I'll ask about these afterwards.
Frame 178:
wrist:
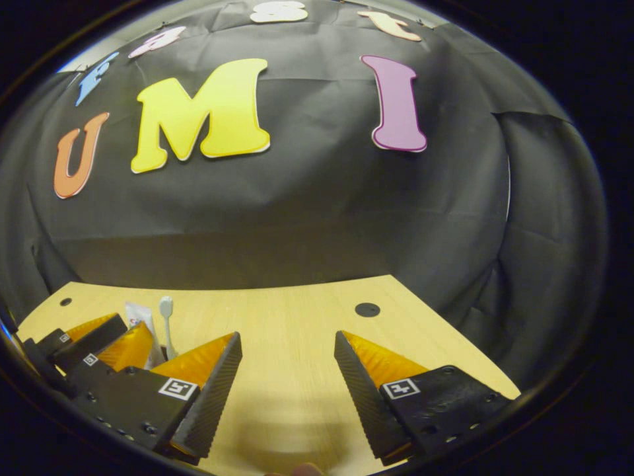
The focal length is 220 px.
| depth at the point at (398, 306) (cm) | 44.3 |
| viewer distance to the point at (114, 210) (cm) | 37.6 |
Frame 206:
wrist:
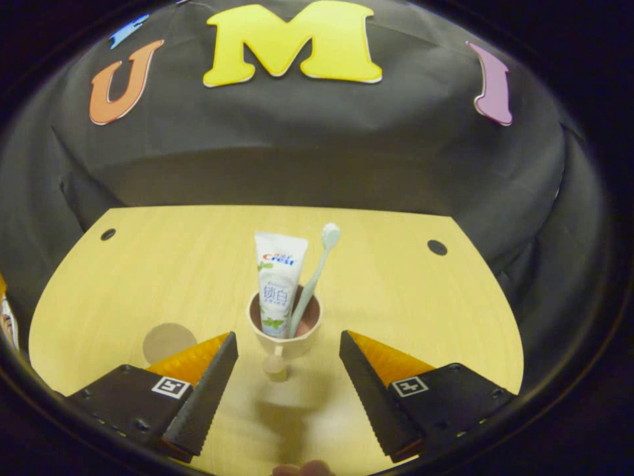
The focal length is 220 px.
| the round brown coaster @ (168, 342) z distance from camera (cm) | 21.1 |
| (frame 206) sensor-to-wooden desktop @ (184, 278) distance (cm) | 30.8 |
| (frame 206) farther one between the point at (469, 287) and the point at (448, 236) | point at (448, 236) |
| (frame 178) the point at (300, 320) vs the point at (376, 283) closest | point at (300, 320) |
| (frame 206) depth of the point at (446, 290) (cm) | 32.7 |
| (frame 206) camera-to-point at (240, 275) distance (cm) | 32.6 |
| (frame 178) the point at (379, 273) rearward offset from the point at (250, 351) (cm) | 27.9 |
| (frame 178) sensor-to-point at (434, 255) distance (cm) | 58.2 |
